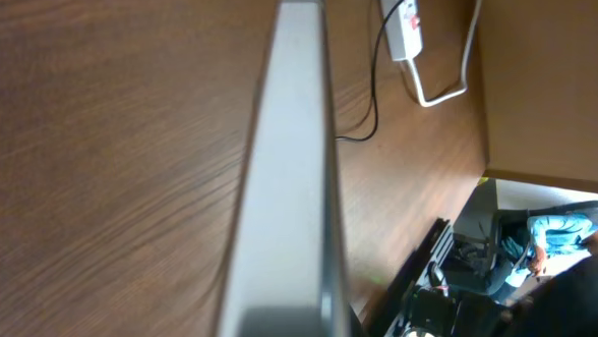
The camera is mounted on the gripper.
Question: I want to know how far pixel (579, 166) is from the camera. [cm] Roughly is fine. Say it as you would aloud.
Answer: seventy-four centimetres

Question: Can you measure pixel (469, 314) to pixel (187, 76) (cm)? Roughly is fine. Say it as you would aloud.
Answer: forty-seven centimetres

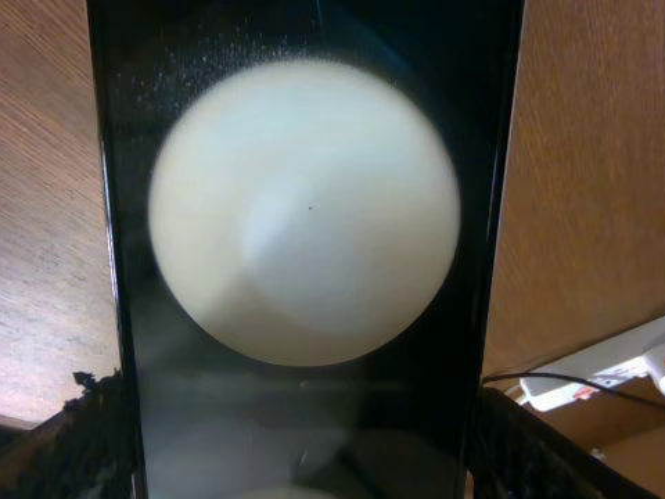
Question: I want to know how far pixel (385, 384) is from the camera. [cm] Roughly is fine. Say it as you would aloud.
Answer: nine centimetres

Question: Can you measure pixel (385, 384) to pixel (202, 336) (cm)? Roughly is fine. Say it as you would aloud.
Answer: four centimetres

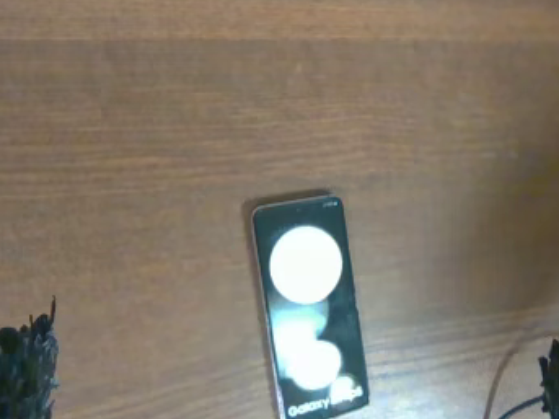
Question: I want to know how far pixel (10, 23) is from the camera. [cm] Roughly is fine. Say it as you would aloud.
Answer: thirty-four centimetres

Question: Can you measure pixel (501, 74) to pixel (10, 23) (cm)? Roughly is fine. Say it as you would aloud.
Answer: thirty-nine centimetres

